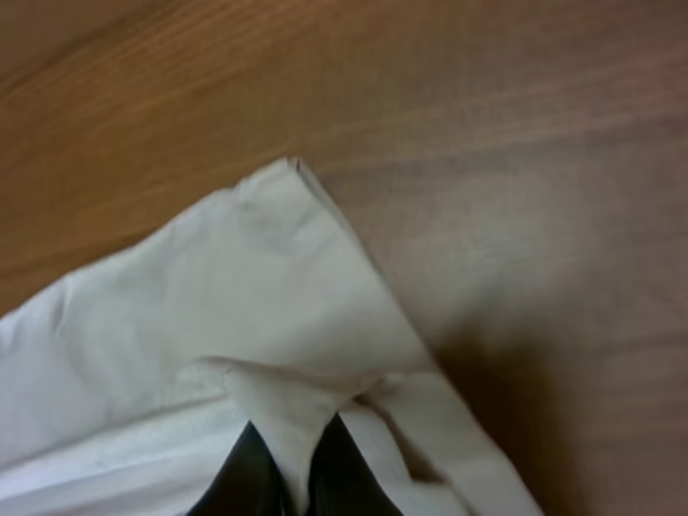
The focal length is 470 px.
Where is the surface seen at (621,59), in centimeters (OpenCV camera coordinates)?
(12.3, -8.9, 22.0)

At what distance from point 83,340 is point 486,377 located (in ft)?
0.818

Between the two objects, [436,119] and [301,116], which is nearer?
[436,119]

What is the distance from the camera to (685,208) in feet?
0.677

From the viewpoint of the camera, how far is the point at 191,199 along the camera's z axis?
28.1 cm

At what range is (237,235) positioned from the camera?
268 millimetres

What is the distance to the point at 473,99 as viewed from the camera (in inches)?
9.34

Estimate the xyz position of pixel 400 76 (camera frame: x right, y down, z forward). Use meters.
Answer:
(0.029, -0.096, 0.250)

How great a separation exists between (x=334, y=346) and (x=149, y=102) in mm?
204

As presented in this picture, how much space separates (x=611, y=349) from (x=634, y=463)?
0.046 m

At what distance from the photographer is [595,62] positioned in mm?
223

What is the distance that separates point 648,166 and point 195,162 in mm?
234

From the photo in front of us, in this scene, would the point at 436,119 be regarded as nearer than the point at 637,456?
No

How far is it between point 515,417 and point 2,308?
13.74 inches

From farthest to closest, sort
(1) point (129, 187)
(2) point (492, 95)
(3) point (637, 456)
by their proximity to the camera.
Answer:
(1) point (129, 187), (2) point (492, 95), (3) point (637, 456)

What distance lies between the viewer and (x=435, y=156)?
0.240m

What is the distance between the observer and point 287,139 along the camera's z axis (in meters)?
0.265

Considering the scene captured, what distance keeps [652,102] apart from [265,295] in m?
0.203

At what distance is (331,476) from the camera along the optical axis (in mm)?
63

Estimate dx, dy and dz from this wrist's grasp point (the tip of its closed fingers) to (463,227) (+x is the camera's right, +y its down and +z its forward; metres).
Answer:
(0.067, -0.049, 0.137)

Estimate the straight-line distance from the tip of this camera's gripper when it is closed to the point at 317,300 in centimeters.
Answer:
15.5

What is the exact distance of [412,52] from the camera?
0.249 metres

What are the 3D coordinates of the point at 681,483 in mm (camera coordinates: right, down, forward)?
(131, 89, 196)

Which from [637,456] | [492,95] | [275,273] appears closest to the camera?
[637,456]

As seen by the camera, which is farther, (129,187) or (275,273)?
(129,187)

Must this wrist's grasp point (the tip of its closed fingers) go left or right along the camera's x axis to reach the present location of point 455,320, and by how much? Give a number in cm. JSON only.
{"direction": "right", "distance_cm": 6.2}

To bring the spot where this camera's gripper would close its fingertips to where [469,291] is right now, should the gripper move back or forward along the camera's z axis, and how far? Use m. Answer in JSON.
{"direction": "forward", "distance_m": 0.133}
